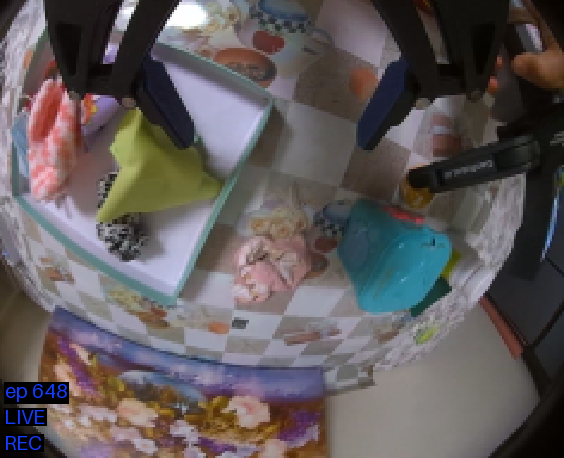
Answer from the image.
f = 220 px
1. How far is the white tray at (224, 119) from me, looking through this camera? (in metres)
0.161
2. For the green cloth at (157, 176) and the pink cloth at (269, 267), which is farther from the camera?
pink cloth
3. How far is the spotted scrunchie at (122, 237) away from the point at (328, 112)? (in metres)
0.211
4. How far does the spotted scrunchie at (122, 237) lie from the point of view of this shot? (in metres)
0.154
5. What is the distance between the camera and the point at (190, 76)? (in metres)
0.141
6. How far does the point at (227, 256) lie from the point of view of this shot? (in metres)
0.219
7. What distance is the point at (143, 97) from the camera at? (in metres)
0.064
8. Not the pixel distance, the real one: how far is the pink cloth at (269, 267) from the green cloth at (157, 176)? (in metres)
0.128
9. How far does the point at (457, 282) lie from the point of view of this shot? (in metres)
0.191
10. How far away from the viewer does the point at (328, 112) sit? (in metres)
0.169
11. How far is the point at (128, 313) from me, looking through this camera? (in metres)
0.249
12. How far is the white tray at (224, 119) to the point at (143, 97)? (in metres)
0.102
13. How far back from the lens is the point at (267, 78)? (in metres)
0.152
